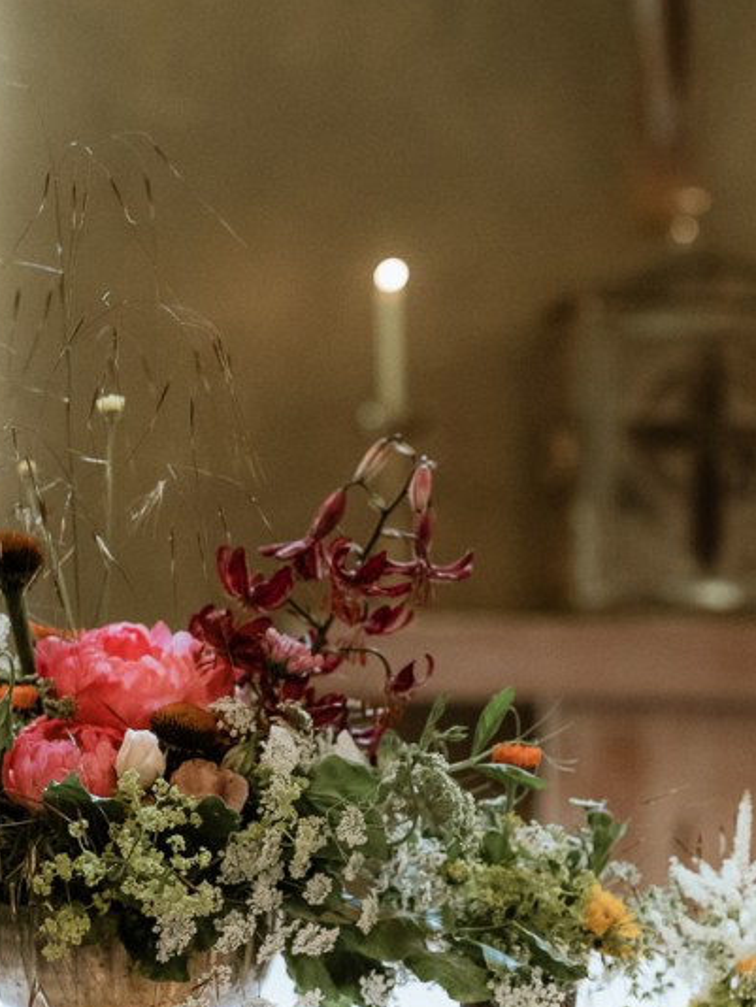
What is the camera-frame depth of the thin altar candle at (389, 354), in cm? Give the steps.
Edge pixels: (391, 257), (391, 430)
Actual size across the view: about 31.3 cm
Size in the image = 430 - 257 = 173 px
Focal length: about 2430 px
Depth = focal length * actual size / size in the image = 2430 * 31.3 / 173 = 439.6 cm
